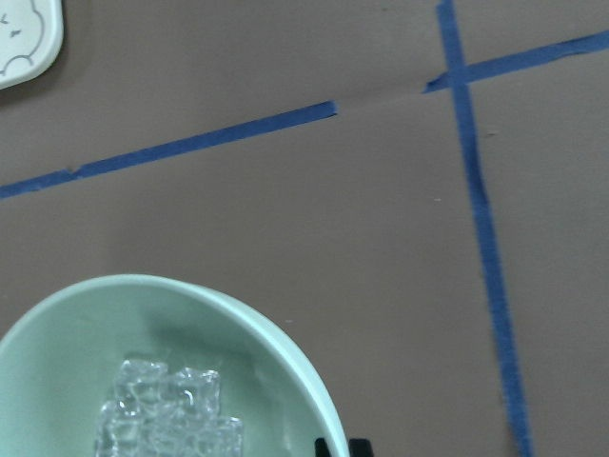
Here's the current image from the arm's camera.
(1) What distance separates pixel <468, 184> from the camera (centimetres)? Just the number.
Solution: 25.1
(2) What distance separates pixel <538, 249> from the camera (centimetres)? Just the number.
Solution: 24.1
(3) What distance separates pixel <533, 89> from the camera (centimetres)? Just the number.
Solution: 24.5
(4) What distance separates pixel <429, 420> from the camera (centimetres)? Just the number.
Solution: 24.9
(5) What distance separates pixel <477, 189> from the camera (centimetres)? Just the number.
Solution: 25.0
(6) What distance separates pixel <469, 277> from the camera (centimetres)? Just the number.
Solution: 24.8
